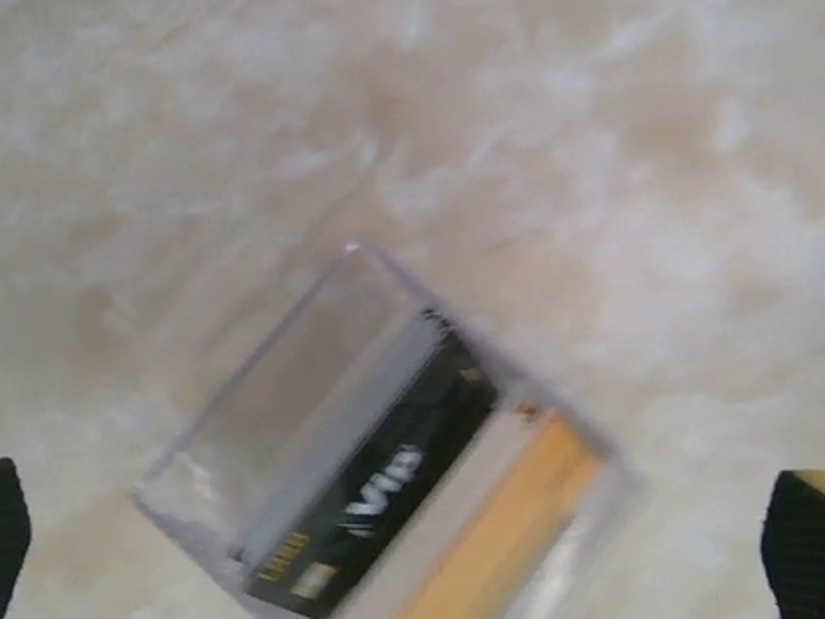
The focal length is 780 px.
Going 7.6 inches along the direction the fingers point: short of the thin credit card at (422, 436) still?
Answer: no
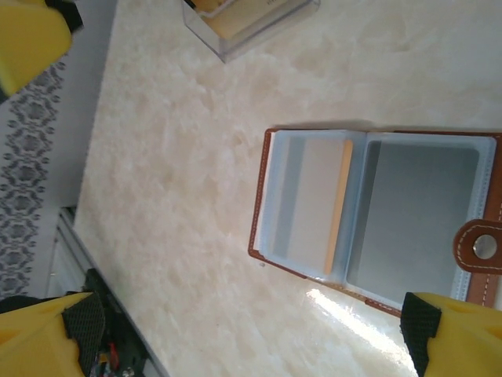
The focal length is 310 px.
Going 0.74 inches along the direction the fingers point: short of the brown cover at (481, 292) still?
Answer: yes
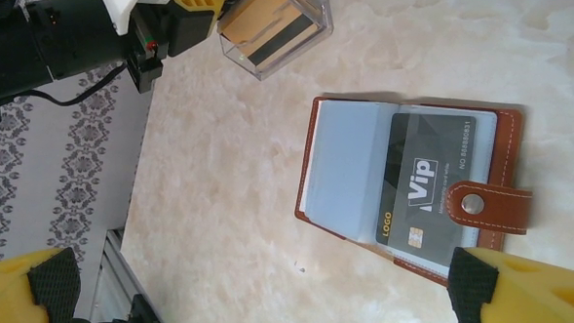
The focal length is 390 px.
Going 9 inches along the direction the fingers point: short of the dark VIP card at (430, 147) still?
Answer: no
